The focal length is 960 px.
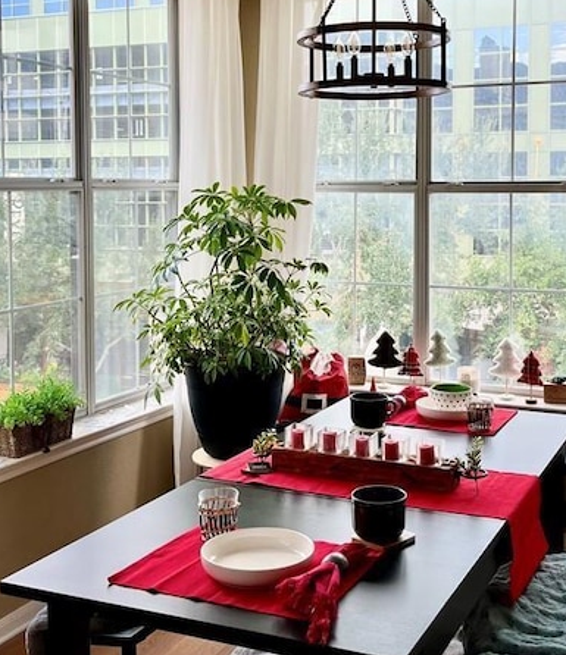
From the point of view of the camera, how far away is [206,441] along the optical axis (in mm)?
3899

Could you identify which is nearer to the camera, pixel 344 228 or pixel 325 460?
pixel 325 460

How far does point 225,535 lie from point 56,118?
7.49 feet

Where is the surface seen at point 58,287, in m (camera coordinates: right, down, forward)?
(-0.87, -0.16, 3.78)

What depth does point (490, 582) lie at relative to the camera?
215 cm

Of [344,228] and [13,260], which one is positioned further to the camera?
[344,228]

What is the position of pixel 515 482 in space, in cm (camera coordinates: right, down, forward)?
(57, 38, 233)

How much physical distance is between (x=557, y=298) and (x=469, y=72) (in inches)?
42.3

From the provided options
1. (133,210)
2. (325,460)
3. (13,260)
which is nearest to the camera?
(325,460)

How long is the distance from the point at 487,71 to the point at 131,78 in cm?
154

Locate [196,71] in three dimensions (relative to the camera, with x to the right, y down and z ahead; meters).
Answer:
(-0.38, -1.13, 4.22)

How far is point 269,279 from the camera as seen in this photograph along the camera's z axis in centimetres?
386

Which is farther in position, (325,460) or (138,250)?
(138,250)

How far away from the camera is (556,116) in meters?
4.00

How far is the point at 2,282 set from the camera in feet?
11.5

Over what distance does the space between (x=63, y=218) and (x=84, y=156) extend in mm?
262

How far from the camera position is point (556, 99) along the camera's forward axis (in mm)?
3986

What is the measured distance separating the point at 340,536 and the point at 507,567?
578 millimetres

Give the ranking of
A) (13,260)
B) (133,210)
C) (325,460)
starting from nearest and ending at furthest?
(325,460) < (13,260) < (133,210)

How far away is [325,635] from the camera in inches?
62.1

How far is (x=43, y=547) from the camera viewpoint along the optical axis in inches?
142

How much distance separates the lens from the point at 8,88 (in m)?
3.47

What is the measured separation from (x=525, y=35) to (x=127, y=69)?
5.62 ft
